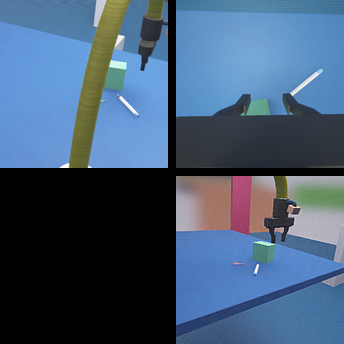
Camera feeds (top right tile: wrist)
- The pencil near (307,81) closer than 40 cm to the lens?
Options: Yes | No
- Yes
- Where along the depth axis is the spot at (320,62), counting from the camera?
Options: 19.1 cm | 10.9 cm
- 19.1 cm
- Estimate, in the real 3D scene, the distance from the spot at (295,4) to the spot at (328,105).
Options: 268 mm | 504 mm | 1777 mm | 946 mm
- 946 mm
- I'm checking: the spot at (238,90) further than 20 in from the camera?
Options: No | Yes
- No
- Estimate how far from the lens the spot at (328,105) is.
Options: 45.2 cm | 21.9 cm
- 21.9 cm
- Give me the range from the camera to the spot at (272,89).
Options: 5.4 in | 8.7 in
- 8.7 in
